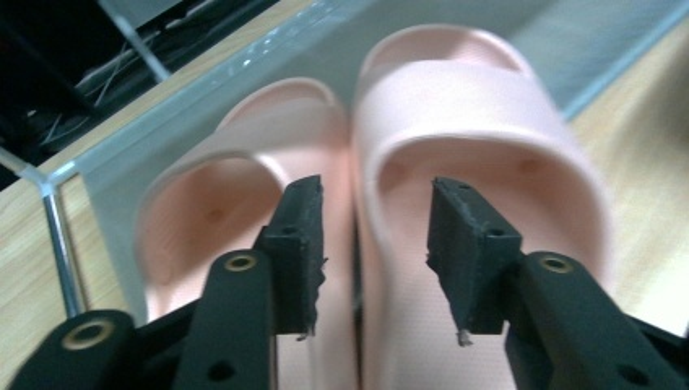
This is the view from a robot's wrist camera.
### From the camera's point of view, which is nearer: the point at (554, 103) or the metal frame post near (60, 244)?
point at (554, 103)

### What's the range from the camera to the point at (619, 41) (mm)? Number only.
224

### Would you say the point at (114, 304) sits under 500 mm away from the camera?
Yes

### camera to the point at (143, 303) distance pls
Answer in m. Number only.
0.206

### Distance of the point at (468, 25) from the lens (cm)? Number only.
27.2

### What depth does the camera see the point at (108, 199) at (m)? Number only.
0.263

